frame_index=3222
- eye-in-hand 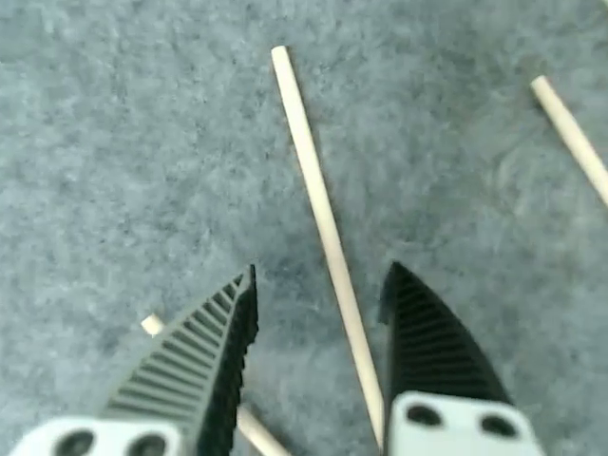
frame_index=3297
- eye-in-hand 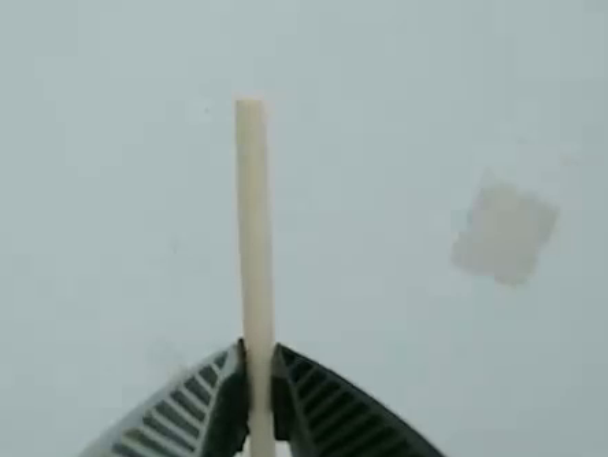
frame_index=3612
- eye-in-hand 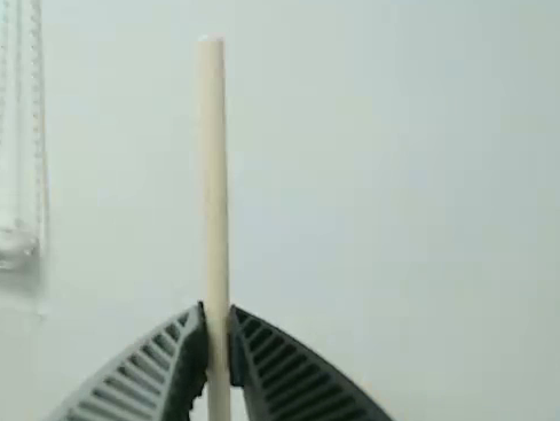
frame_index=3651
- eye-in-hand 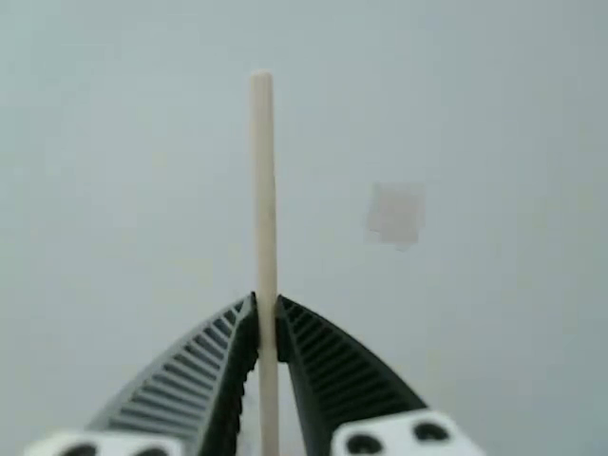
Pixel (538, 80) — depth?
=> 35.8 cm
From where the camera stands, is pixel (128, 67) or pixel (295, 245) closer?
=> pixel (128, 67)
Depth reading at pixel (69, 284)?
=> 34.9 cm
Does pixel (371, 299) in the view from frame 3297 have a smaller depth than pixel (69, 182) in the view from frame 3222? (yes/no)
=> no
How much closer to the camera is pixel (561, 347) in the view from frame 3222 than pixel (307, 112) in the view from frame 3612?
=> 27.6 cm
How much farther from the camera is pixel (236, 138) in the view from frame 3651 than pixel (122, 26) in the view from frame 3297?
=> 8.2 cm
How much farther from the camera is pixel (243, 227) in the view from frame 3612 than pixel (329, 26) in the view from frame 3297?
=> 18.7 cm
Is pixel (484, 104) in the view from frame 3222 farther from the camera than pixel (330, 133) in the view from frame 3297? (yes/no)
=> no
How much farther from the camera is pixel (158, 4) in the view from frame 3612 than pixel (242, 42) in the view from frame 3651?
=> 8.0 cm
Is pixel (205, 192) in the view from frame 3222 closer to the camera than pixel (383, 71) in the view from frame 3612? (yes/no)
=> yes
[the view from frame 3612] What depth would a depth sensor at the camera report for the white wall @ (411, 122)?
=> 43.3 cm
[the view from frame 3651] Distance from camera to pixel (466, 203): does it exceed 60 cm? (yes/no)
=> no
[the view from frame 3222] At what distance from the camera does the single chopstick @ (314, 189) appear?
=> 15.2 cm
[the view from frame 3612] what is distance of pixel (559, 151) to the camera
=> 42.6 cm
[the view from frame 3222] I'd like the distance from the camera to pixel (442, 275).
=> 15.9 cm
